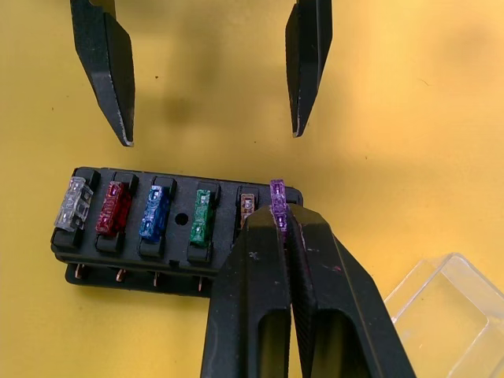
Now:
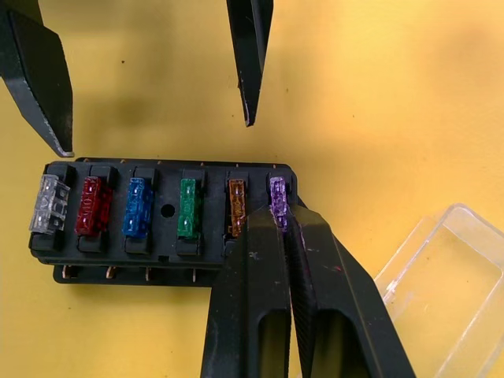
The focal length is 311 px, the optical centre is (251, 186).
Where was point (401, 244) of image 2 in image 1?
[399, 283]
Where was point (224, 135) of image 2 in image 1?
[244, 159]
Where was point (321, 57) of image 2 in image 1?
[342, 98]
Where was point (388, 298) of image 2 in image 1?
hidden
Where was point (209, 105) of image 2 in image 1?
[233, 128]
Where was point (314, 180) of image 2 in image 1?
[325, 212]
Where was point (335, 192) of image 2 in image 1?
[343, 226]
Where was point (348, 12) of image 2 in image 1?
[370, 60]
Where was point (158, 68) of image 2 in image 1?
[189, 87]
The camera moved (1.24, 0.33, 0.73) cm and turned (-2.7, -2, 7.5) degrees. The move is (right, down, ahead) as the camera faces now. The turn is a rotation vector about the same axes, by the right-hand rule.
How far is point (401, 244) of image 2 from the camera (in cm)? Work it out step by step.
Match in image 1: (399, 283)
Lens distortion: small
Without the rotation = (399, 283) rotated by (2.7, 2, -7.5) degrees = (421, 248)
Parallax in x = 421 − 401 = 20 px
Pixels from centre = 421 − 251 = 170 px
Depth = (focal length × move right − pixels from centre × move ahead) ÷ parallax = (311 × 1.24 − 170 × 0.73) ÷ 20 = (385.64 − 124.1) ÷ 20 = 261.54 ÷ 20 = 13.1 cm
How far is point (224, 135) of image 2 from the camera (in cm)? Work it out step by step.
Match in image 1: (244, 159)
Lens distortion: small
Without the rotation = (244, 159) rotated by (2.7, 2, -7.5) degrees = (250, 145)
Parallax in x = 250 − 224 = 26 px
Pixels from centre = 250 − 251 = -1 px
Depth = (focal length × move right − pixels from centre × move ahead) ÷ parallax = (311 × 1.24 − (-1) × 0.73) ÷ 26 = (385.64 − (-0.73)) ÷ 26 = 386.37 ÷ 26 = 14.9 cm
